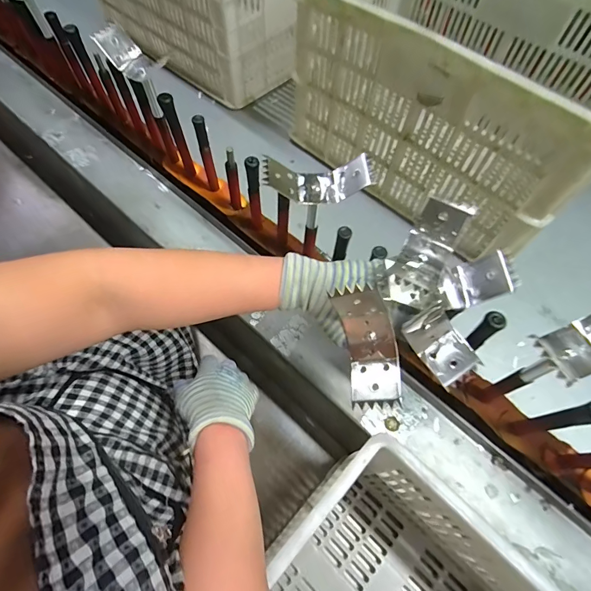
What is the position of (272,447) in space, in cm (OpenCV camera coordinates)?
(-3.8, 25.6, 61.1)

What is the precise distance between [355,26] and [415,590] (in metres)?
0.776

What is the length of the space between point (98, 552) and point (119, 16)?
0.970m

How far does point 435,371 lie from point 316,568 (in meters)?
0.374

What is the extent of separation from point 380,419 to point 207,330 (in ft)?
1.221

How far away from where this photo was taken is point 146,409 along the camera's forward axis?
511mm

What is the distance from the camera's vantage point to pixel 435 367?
366mm

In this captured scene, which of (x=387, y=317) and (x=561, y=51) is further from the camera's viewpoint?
(x=561, y=51)

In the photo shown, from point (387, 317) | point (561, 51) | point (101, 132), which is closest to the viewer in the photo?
point (387, 317)

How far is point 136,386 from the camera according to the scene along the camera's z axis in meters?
0.518

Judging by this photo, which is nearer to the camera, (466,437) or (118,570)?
(118,570)

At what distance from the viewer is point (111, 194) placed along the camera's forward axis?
25.22 inches

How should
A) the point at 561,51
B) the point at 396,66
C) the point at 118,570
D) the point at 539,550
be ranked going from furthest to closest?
1. the point at 561,51
2. the point at 396,66
3. the point at 539,550
4. the point at 118,570

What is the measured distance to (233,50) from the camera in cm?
62.6

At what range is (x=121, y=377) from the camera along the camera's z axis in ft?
1.646

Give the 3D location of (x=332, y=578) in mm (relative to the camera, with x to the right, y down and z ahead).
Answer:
(53, 406, 522)

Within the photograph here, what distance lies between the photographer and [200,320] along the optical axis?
1.220 ft

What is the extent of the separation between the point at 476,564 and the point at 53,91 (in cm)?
102.4

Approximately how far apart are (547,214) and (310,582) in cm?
59.4

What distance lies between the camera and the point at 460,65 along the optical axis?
0.414m

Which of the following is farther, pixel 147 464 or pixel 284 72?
pixel 284 72

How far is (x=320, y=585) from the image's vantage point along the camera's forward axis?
517 mm

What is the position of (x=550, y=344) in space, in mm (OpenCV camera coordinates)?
(231, 45, 330)
